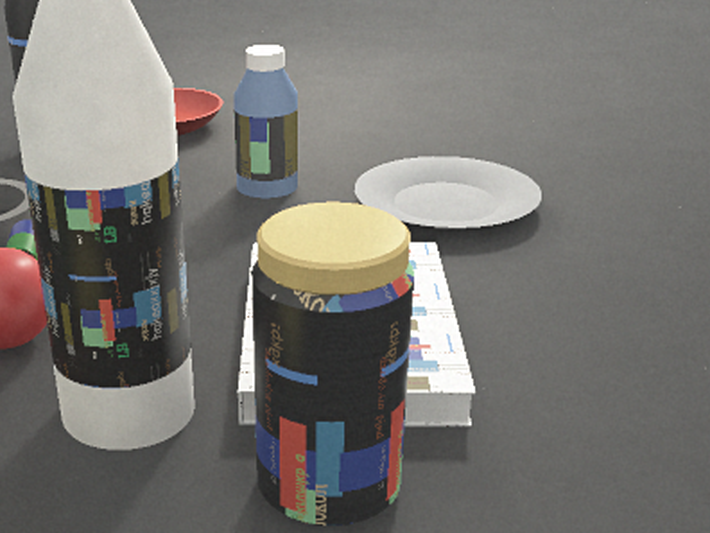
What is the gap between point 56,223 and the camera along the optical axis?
1.480 feet

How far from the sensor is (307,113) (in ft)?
3.322

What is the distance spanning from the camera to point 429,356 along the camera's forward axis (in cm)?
56.1

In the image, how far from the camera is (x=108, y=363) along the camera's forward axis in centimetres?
48.3

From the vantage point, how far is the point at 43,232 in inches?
18.08

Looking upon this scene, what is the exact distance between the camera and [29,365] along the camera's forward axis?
57.9cm

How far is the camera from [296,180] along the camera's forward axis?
0.833 metres

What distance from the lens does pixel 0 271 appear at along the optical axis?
0.565 metres

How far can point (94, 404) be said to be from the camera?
495 millimetres
